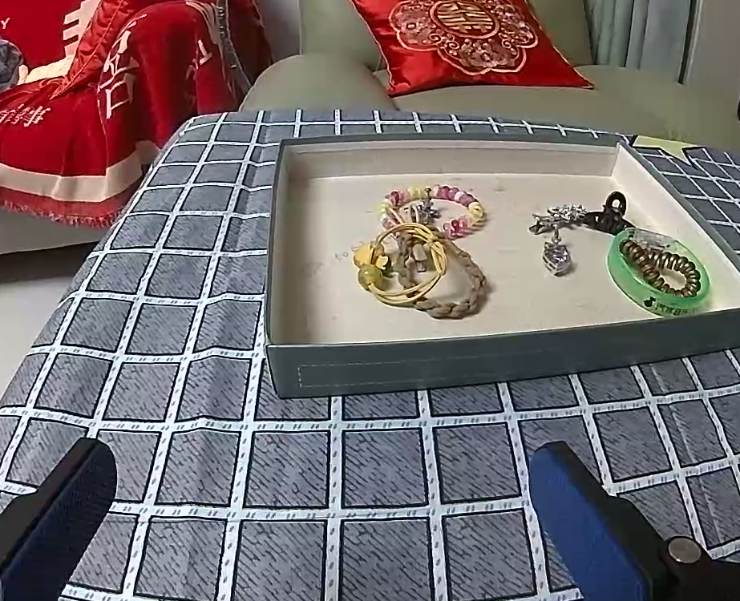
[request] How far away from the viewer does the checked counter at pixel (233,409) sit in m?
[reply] 0.215 meters.
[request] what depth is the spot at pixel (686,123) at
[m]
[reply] 0.754 meters.
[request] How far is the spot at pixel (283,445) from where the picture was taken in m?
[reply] 0.203 meters.
